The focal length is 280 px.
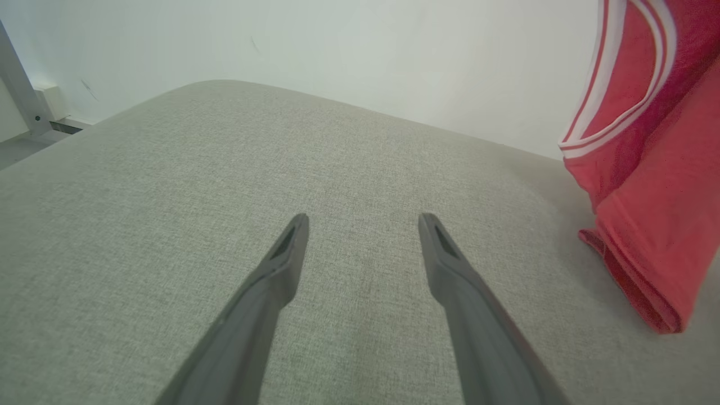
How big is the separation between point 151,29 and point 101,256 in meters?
0.643

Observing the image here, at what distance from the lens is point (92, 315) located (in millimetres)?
136

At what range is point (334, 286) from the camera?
0.171 metres

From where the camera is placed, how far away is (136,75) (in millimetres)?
606

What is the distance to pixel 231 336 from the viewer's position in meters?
0.061

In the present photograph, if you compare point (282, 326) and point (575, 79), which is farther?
point (575, 79)

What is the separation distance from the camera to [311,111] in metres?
0.357

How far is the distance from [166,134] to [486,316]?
12.29 inches

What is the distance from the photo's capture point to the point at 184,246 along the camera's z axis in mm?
172

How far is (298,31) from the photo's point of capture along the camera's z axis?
1.718ft

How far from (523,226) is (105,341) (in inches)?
12.01

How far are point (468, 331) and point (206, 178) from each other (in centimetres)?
22.4

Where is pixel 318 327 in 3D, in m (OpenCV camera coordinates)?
(-0.025, 0.065, 0.153)

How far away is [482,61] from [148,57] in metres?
0.721

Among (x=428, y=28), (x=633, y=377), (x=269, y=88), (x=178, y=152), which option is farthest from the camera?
(x=428, y=28)

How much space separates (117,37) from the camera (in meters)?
0.559

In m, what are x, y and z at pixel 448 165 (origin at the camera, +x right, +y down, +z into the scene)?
(0.097, -0.055, 0.304)

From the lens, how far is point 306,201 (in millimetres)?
217

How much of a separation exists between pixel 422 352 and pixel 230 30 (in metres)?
0.666

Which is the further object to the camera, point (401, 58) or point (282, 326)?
point (401, 58)

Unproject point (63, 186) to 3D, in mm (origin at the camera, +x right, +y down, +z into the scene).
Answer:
(-225, -21, 190)

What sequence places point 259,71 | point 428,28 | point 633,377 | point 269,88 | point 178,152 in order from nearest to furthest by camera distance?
1. point 633,377
2. point 178,152
3. point 269,88
4. point 428,28
5. point 259,71

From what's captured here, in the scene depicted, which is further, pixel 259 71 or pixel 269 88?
pixel 259 71
